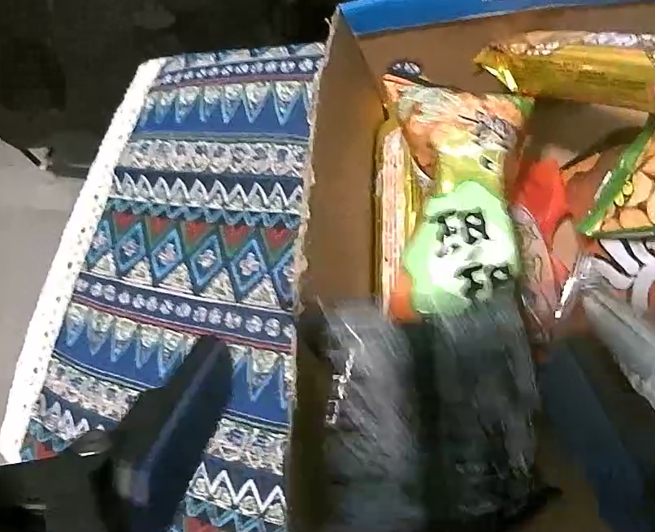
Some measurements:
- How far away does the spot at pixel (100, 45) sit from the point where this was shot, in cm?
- 48.1 centimetres
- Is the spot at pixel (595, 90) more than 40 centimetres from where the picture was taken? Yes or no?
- No
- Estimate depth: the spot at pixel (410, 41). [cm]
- 27.3 centimetres
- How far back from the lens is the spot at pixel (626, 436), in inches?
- 2.7 inches
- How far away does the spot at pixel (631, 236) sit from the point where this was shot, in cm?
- 18.4 centimetres
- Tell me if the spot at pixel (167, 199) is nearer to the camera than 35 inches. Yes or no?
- Yes
